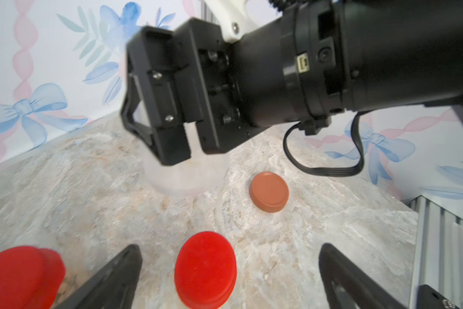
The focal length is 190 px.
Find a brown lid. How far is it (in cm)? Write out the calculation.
Position in the image: (268, 188)
Opposite edges: (251, 183), (287, 201)
Span in pixels = sqrt((287 - 251)^2 + (201 - 183)^2) = 40 px
Real span: about 7.8 cm
Depth = focal length * real span / span in pixels = 190 * 7.8 / 40 = 37.0 cm
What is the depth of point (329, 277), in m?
0.086
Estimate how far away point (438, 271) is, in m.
0.340
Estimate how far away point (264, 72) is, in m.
0.096
